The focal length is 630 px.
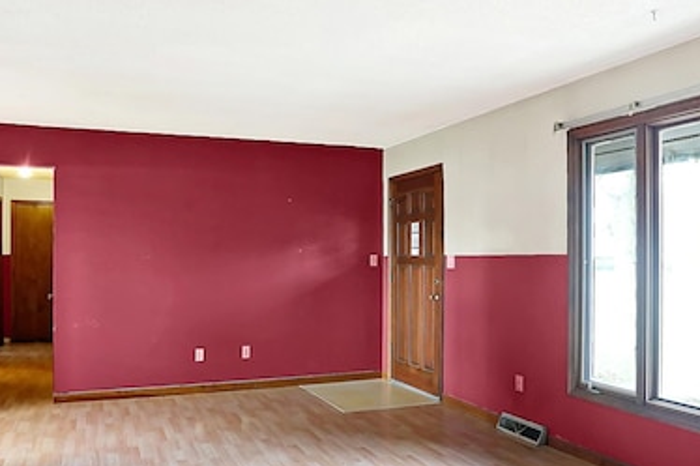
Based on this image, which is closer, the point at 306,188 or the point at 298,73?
the point at 298,73

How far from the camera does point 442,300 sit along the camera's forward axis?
18.6 ft

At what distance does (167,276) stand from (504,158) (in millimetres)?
3172

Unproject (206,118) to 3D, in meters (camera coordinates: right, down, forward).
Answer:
(-1.20, -0.96, 5.21)

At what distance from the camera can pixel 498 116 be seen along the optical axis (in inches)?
195

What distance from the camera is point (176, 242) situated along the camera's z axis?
5833 millimetres

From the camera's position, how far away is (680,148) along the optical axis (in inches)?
145

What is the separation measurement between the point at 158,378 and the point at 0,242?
4.19m

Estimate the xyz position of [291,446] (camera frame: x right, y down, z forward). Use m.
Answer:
(-0.41, 1.46, 4.30)

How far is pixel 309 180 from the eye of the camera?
6.42 metres

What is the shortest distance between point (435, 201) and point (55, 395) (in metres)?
3.80

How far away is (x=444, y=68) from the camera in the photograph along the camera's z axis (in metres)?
3.87

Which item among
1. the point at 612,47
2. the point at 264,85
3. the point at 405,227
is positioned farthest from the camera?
the point at 405,227

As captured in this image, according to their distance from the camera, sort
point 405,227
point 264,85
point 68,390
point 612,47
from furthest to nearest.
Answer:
point 405,227
point 68,390
point 264,85
point 612,47

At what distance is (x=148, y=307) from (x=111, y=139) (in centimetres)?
158

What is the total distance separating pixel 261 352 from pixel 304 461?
2251 millimetres

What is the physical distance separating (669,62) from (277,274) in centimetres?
389

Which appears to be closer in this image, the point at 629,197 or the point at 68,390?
the point at 629,197

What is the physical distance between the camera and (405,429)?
4764mm

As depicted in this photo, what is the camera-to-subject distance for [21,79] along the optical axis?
391cm

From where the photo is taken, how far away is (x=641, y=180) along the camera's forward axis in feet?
12.6

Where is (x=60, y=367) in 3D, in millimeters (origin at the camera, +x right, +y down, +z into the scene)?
(-2548, 1185, 5406)

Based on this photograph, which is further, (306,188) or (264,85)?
(306,188)
